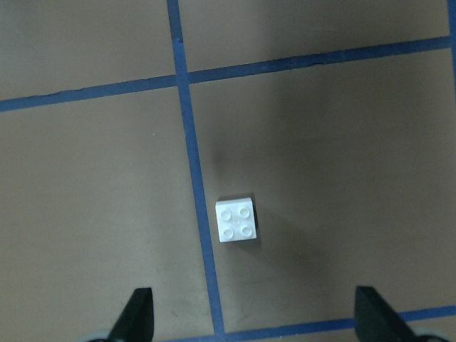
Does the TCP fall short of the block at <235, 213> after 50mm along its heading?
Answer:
yep
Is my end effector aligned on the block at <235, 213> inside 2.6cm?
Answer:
yep
